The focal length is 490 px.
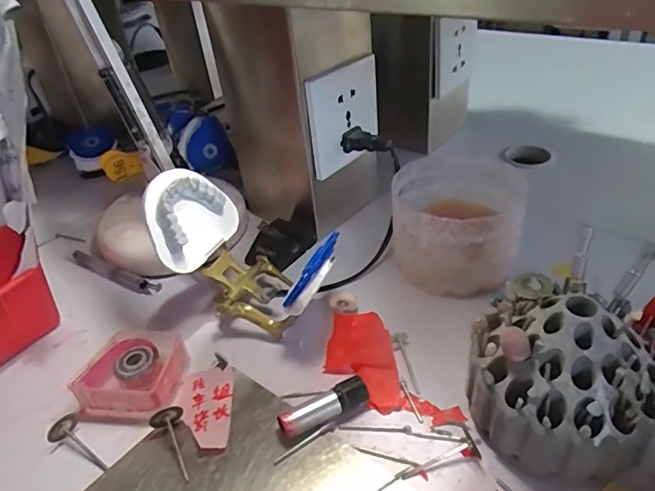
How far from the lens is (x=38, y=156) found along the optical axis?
0.626 m

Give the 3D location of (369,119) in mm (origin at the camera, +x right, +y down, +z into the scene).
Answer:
(39, -115, 447)

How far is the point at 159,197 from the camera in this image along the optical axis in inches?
13.49

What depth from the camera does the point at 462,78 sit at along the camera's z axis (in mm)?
573

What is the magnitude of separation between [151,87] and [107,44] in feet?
2.059

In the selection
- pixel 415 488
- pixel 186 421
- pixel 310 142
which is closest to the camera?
pixel 415 488

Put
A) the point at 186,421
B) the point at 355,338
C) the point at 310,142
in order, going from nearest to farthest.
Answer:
the point at 186,421, the point at 355,338, the point at 310,142

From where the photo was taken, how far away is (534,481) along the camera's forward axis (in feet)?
0.896

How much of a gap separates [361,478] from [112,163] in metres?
0.472

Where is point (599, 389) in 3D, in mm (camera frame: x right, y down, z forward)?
(135, 71, 244)

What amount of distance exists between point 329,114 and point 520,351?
24.5cm

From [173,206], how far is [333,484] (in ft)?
0.699

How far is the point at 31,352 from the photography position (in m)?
0.373

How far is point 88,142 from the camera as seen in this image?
23.87 inches

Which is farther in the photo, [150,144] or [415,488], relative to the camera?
[150,144]

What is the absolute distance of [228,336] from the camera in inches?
14.96

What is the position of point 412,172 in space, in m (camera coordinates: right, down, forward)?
(0.072, -0.062, 0.420)

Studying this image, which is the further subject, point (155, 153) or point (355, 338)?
point (155, 153)

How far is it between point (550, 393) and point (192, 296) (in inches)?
11.07

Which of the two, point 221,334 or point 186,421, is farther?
point 221,334

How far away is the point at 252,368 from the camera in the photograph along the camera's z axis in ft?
1.155

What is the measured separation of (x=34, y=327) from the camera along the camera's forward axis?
37.8 cm

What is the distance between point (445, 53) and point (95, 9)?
340mm
